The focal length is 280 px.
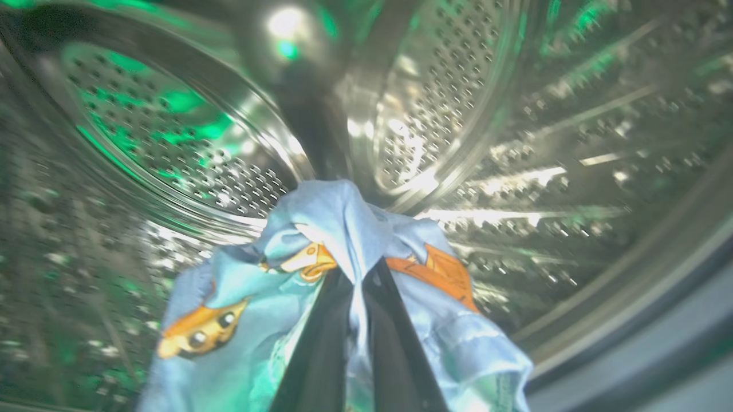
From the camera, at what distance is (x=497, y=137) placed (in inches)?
12.54

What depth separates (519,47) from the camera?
283 mm

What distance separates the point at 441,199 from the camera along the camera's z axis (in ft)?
1.148

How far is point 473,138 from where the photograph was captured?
1.095ft

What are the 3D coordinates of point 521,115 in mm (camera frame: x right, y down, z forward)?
(167, -92, 299)

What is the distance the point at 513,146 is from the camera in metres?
0.304

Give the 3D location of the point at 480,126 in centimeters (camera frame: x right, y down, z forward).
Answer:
(13.2, -8.7, 32.7)

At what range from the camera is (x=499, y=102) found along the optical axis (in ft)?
1.024

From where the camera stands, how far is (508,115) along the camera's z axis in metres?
0.309

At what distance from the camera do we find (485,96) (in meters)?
0.312

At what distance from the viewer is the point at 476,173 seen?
33.1 cm
